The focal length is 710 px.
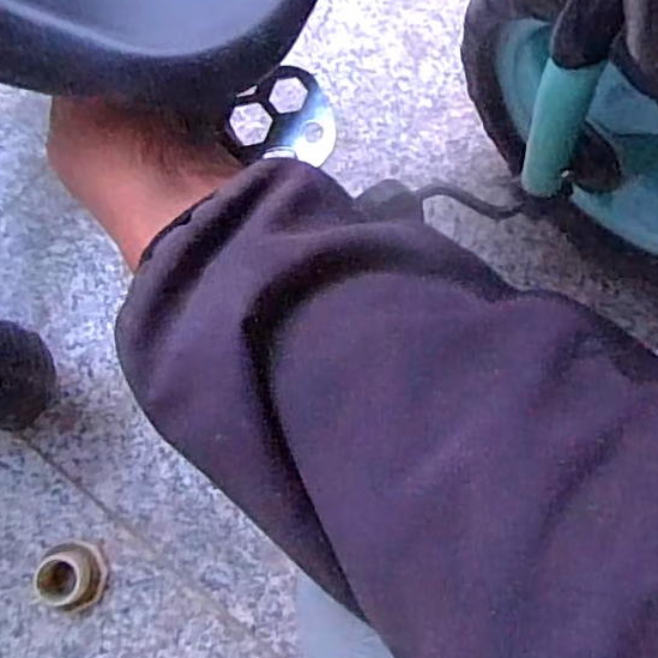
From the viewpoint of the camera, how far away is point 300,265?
0.207 meters

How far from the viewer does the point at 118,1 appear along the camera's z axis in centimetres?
23.0

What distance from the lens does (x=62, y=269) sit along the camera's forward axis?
1.721ft

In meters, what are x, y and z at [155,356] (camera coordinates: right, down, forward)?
(-0.052, 0.008, 0.210)

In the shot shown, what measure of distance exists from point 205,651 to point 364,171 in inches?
14.14

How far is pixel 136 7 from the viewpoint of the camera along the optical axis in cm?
23.1

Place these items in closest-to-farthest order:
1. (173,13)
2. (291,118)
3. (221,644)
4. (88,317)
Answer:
(173,13) < (291,118) < (221,644) < (88,317)

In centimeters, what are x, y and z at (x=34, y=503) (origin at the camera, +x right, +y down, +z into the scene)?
(-20.3, 12.1, 48.5)

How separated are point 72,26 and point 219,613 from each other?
377 millimetres

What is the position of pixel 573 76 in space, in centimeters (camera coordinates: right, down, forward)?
(10.6, -10.9, 30.6)

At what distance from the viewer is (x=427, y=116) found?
55.3 centimetres

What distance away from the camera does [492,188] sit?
1.770 ft

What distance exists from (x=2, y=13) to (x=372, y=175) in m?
0.356

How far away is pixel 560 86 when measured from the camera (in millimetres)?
317

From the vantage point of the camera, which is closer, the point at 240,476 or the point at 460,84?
the point at 240,476

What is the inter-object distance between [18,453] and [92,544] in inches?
3.26

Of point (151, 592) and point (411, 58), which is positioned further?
point (411, 58)

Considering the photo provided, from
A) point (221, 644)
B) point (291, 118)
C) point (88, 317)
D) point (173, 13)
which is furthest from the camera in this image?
point (88, 317)

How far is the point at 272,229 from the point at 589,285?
0.368m

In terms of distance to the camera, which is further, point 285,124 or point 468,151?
point 468,151

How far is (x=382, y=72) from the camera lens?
0.562 m

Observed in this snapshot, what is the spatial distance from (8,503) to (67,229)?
0.202 meters

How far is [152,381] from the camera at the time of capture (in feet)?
0.692
